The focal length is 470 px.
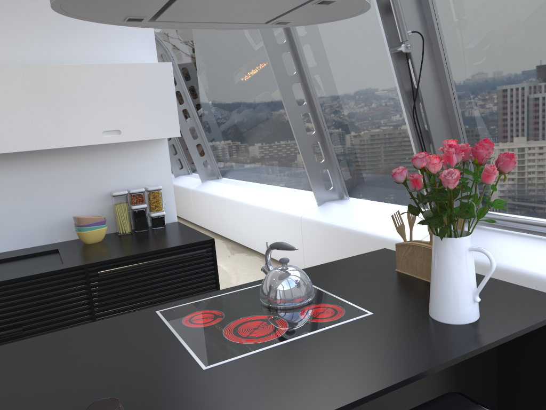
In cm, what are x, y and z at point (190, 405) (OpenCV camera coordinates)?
(-21, 52, 122)

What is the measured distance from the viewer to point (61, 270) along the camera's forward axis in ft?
8.70

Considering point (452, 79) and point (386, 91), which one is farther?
point (386, 91)

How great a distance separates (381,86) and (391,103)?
16cm

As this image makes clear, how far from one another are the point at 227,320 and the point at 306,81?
3204 millimetres

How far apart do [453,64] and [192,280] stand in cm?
217

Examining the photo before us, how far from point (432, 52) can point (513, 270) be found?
146 cm

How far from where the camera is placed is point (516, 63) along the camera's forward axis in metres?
2.67

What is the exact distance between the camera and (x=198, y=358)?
1464 millimetres

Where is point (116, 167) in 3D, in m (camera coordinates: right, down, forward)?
(-1.16, -0.28, 3.52)

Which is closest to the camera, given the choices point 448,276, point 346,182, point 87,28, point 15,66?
point 448,276

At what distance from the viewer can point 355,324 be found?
5.29ft

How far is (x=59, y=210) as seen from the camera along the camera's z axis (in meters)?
3.37

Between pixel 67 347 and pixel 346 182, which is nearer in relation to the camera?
pixel 67 347

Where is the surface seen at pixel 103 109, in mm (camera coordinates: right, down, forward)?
(-1114, -626, 3111)

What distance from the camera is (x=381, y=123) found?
12.7ft

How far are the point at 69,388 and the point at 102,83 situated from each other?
2.24 metres

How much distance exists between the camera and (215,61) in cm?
605

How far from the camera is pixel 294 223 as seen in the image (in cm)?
481

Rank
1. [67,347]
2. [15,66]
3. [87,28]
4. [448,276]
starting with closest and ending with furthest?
[448,276] → [67,347] → [15,66] → [87,28]

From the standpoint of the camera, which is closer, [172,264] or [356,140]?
[172,264]

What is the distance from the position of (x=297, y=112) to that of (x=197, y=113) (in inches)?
131

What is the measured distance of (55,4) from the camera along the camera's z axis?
1353 mm
